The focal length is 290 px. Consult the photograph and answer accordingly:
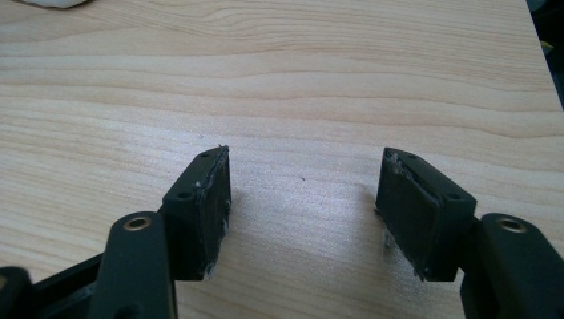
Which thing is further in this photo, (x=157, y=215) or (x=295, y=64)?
(x=295, y=64)

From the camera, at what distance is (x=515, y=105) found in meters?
0.131

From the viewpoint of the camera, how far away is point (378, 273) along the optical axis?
96mm

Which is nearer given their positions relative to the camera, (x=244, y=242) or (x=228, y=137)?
(x=244, y=242)

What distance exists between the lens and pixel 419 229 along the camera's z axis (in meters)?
0.071

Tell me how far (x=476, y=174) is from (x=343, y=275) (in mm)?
68

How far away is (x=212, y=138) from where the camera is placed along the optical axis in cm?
12.2

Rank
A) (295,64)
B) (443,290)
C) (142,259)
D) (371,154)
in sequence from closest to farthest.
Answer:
(142,259)
(443,290)
(371,154)
(295,64)

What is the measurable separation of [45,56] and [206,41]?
81 millimetres

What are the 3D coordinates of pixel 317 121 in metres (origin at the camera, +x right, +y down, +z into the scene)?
(0.016, -0.016, 0.127)

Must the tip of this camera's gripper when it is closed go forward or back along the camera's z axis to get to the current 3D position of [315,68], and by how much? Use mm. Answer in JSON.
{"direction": "forward", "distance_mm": 30}

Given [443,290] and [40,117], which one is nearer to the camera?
[443,290]

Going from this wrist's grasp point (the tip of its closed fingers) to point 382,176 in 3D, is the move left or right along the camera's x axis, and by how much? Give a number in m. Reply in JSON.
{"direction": "right", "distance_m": 0.023}

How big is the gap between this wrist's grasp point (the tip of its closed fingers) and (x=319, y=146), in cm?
1.6

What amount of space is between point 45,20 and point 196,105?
4.35 inches

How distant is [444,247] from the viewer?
0.220 feet

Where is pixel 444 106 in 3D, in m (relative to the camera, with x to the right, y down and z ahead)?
(0.074, -0.024, 0.131)

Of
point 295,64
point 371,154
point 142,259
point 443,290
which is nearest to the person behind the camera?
point 142,259

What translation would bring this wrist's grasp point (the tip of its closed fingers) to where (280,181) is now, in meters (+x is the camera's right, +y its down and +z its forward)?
(-0.009, 0.002, 0.000)

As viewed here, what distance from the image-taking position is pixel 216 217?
78 mm

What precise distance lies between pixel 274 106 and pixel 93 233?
8.6cm

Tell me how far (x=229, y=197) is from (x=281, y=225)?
0.071 feet

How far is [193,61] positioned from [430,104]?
11.5cm

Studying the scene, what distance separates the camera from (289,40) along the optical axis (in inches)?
5.98

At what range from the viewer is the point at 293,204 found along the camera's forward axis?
108 mm

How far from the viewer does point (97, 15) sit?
162mm

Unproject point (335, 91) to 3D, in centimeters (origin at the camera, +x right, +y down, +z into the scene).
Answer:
(2.5, -3.2, 13.5)
